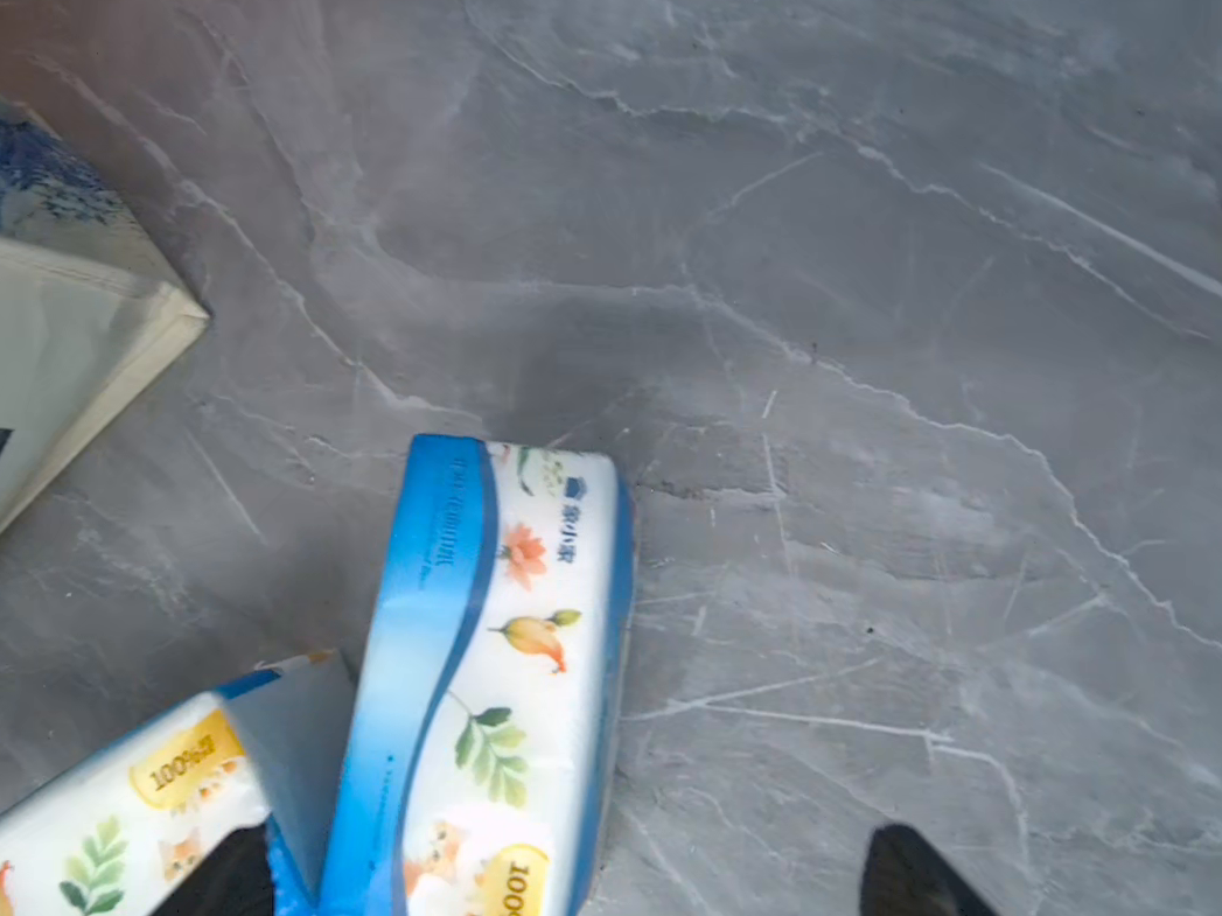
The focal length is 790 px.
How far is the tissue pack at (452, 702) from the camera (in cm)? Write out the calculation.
True span ≈ 7.2 cm
Opposite edges: (361, 685), (613, 733)
Apparent span = √((613 − 361)² + (733 − 685)²) = 257 px
Distance = focal length × true span ÷ apparent span = 790 × 7.2 ÷ 257 = 22.1 cm
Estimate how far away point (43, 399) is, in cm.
30.5
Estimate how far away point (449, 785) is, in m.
0.209
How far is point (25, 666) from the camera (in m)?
0.332
